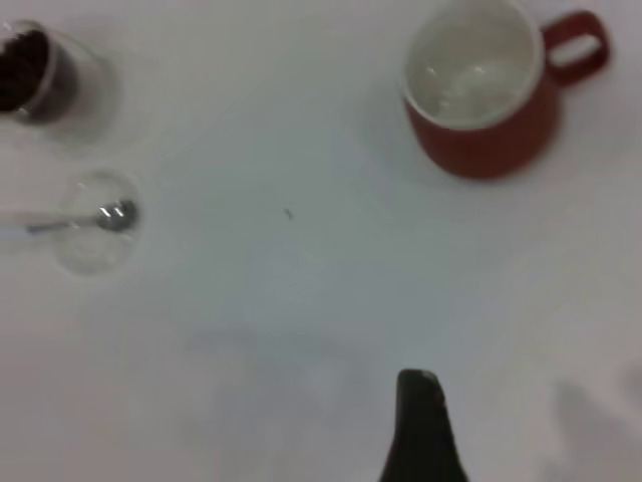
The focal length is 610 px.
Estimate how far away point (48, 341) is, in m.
0.53
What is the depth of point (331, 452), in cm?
41.9
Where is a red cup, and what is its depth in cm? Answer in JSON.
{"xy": [483, 80], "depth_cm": 41.2}
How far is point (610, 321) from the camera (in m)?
0.37
